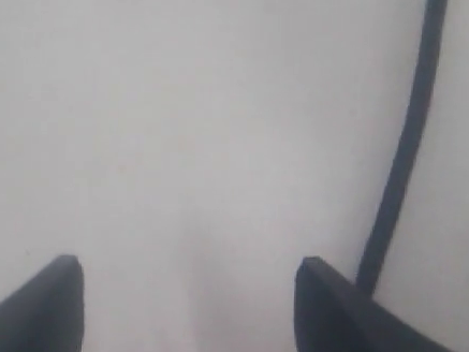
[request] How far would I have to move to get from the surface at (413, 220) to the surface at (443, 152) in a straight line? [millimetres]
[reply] 25
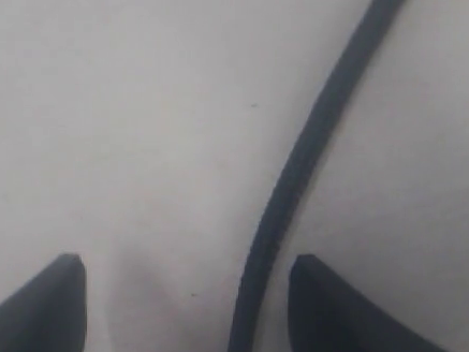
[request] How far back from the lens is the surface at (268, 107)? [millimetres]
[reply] 130
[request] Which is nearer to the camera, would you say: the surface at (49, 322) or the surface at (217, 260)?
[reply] surface at (49, 322)
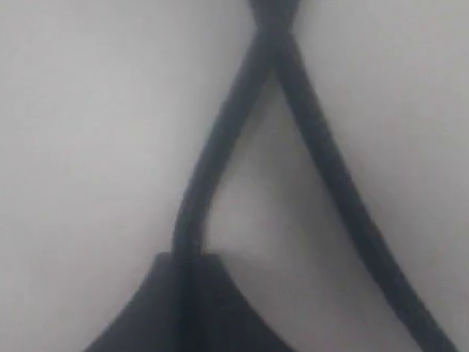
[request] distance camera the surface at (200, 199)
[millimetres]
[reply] 121
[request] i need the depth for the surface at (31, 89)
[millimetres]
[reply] 123
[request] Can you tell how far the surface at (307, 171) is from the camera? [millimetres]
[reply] 121
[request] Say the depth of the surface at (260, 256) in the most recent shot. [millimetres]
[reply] 122
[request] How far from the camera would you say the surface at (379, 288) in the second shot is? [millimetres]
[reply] 122
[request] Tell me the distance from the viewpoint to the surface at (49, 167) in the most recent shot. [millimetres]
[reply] 124
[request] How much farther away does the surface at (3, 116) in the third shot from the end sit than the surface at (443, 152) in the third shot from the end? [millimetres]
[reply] 45
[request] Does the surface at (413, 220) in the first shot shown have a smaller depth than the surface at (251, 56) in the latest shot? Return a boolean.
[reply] false
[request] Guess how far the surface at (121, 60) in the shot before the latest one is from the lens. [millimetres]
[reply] 139
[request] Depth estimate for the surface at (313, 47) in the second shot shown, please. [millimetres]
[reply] 129
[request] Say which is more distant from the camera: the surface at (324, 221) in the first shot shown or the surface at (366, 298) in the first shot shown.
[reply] surface at (324, 221) in the first shot shown
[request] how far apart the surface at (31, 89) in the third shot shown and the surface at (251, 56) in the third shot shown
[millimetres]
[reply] 53
